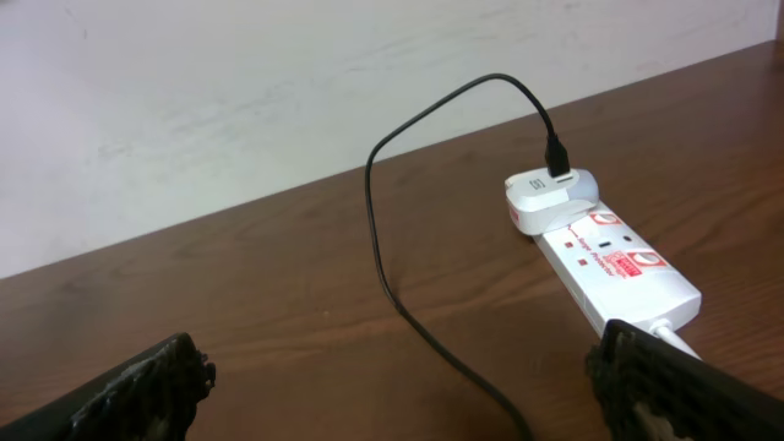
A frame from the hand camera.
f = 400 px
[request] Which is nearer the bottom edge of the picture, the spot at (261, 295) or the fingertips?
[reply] the fingertips
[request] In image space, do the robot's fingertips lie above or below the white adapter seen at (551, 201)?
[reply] below
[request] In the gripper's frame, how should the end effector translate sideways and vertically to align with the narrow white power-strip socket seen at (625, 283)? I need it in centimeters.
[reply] right by 15.5 cm, down by 7.6 cm
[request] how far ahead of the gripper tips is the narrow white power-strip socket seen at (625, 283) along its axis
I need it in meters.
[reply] 0.148 m
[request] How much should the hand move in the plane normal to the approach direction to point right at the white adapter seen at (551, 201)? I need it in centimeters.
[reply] right by 12.9 cm, down by 4.8 cm
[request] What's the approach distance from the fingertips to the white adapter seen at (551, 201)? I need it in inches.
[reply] 8.8 in
